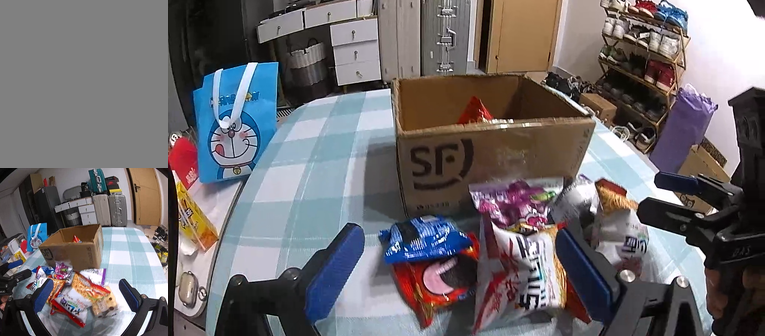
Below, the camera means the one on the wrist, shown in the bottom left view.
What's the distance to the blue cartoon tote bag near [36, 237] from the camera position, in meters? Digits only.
0.669

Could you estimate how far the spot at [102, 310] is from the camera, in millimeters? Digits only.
146

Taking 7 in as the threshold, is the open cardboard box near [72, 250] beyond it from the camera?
yes

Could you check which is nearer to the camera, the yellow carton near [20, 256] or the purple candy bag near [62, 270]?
purple candy bag

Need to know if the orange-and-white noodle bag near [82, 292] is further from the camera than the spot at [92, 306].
no

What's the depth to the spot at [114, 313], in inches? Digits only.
5.3

